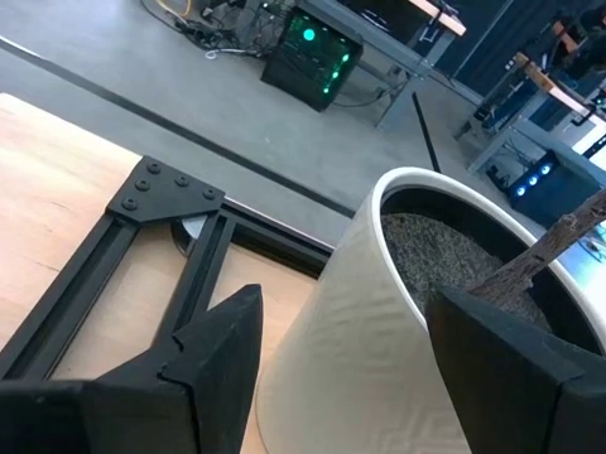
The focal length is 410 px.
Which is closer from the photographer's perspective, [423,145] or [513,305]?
[513,305]

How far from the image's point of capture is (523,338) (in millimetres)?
72

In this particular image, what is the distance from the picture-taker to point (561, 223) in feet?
0.47

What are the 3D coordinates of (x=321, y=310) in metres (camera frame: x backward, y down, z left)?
(-0.162, 0.033, -0.007)

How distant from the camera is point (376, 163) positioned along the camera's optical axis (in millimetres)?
2646

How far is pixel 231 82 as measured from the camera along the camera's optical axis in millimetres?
2454

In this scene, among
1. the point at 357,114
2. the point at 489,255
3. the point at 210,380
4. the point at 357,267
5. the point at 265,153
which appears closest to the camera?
the point at 210,380

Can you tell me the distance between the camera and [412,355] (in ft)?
0.40

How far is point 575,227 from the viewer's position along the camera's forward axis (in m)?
0.14

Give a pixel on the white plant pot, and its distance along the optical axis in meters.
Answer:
(405,314), 0.120 meters

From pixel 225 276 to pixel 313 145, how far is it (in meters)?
2.19

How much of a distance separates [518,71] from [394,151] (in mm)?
1371

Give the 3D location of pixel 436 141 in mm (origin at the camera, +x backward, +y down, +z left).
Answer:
(-3444, -719, -1124)

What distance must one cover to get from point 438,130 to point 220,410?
395.1 centimetres

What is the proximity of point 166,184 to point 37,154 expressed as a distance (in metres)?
0.08

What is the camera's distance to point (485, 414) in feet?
0.26

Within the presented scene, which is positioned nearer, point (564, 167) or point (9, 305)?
point (9, 305)

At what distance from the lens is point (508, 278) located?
15.7cm
